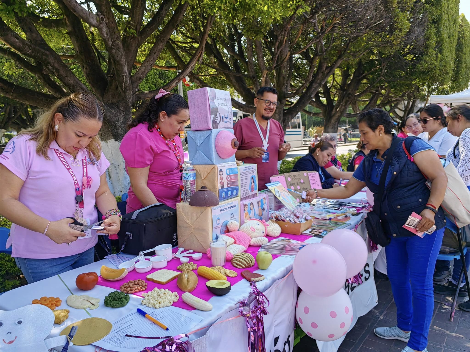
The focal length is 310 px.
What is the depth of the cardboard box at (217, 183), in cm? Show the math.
Endpoints: (196, 180), (239, 180)
Actual size ≈ 30.8 cm
Size in the image = 239 − 196 = 43 px
Distance = focal length × actual size / size in the image = 310 × 30.8 / 43 = 222.0 cm
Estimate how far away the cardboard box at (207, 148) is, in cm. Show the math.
Endpoints: (188, 154), (234, 154)
Actual size ≈ 32.3 cm
Size in the image = 234 − 188 = 46 px
Distance = focal length × actual size / size in the image = 310 × 32.3 / 46 = 217.7 cm
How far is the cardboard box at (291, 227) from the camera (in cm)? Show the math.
Endpoints: (275, 221), (312, 220)
Actual size ≈ 30.5 cm
Size in the image = √((312 − 275)² + (221 − 220)²) = 37 px
Distance = focal length × actual size / size in the image = 310 × 30.5 / 37 = 255.5 cm
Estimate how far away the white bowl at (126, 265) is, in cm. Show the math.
Endpoints: (118, 267), (134, 267)
Actual size ≈ 9.8 cm
Size in the image = 134 − 118 = 16 px
Distance = focal length × actual size / size in the image = 310 × 9.8 / 16 = 189.9 cm
